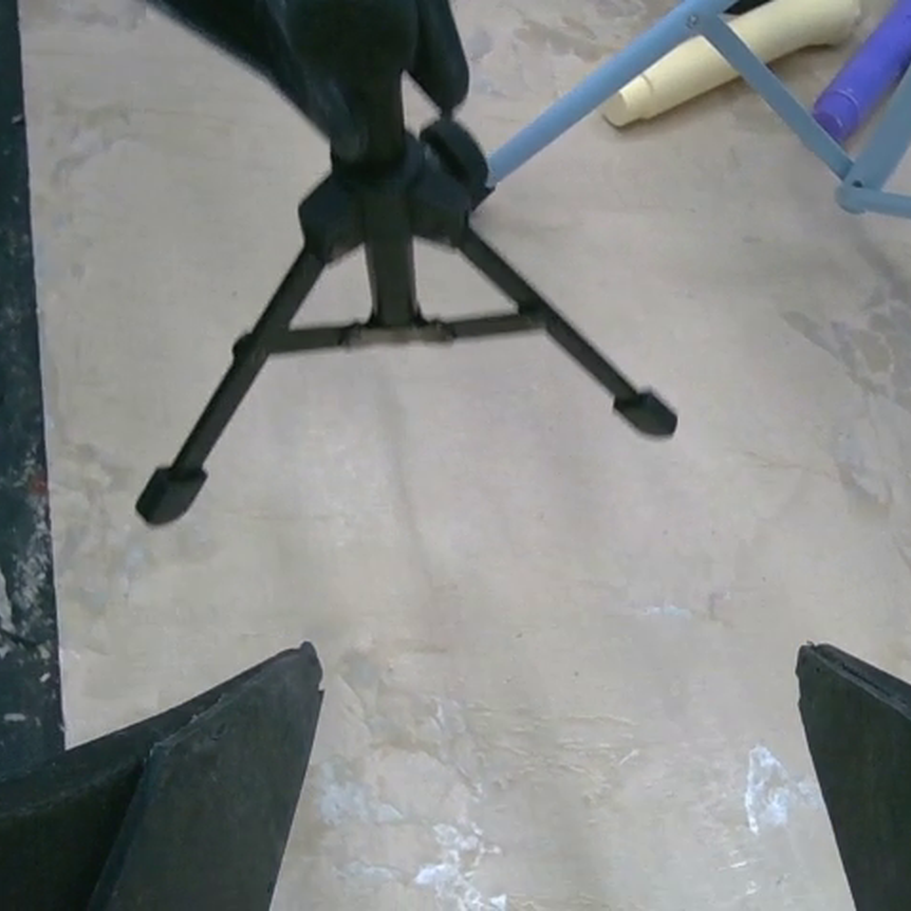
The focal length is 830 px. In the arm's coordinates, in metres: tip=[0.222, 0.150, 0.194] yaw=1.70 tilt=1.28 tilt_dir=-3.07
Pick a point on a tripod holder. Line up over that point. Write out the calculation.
Tripod holder: at (391, 200)
Where the gripper would land: (476, 818)
Gap right in the picture ~ -0.040 m
Gap up in the picture ~ 0.112 m
Picture right, in the arm's axes = (cos(yaw), sin(yaw)) = (cos(1.70), sin(1.70)) = (-0.129, 0.992)
Picture up, in the arm's axes = (-sin(yaw), cos(yaw)) = (-0.992, -0.129)
Move = gap right * picture right + gap up * picture up = -0.040 * (-0.129, 0.992) + 0.112 * (-0.992, -0.129) = (-0.106, -0.054) m
Goal = tip + move = (0.222, 0.150) + (-0.106, -0.054) = (0.116, 0.096) m
Length of the move = sqrt((-0.106)**2 + (-0.054)**2) = 0.119 m
Already lined up (within 0.02 m)? 0.119 >= 0.02, so no
